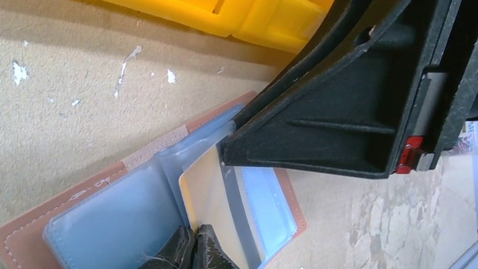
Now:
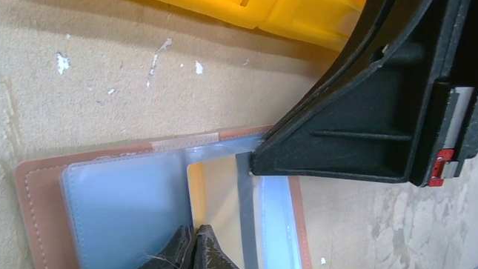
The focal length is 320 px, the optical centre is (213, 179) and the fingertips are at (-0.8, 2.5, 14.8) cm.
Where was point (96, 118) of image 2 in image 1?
[59, 132]
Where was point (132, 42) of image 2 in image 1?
[98, 50]
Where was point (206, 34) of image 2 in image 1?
[178, 41]
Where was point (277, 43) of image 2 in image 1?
[252, 50]
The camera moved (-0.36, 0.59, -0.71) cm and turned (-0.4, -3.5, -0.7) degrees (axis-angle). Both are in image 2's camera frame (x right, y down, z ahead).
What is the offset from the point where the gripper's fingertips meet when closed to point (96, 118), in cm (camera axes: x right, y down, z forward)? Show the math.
Same point in image 1: (59, 132)
Lens distortion: small, but there's too little parallax to triangulate reliably
Estimated depth: about 14.3 cm
Right of the camera = (x - centre x) * depth / focal length = (96 - 213) * 14.3 / 320 = -5.2 cm
Down from the camera = (y - centre y) * depth / focal length = (118 - 179) * 14.3 / 320 = -2.7 cm
From the fingertips = (right, down, depth) - fingertips = (-5.2, -2.7, 14.3) - (-0.8, 2.5, 14.8) = (-4.4, -5.2, -0.5) cm
Would closing now pinch that exact spot? no
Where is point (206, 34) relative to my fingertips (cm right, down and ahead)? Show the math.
Same point in image 1: (178, 41)
Lens distortion: small
Corrected for the turn = (178, 41) rotated by (0.4, 3.5, 0.7) degrees = (199, 39)
Disparity in x = 199 - 206 = -7 px, too small to triangulate
Estimated depth: about 18.0 cm
Right of the camera = (x - centre x) * depth / focal length = (206 - 213) * 18.0 / 320 = -0.4 cm
Down from the camera = (y - centre y) * depth / focal length = (34 - 179) * 18.0 / 320 = -8.2 cm
From the fingertips = (right, down, depth) - fingertips = (-0.4, -8.2, 18.0) - (-0.8, 2.5, 14.8) = (0.4, -10.7, 3.2) cm
Would closing now pinch that exact spot? no
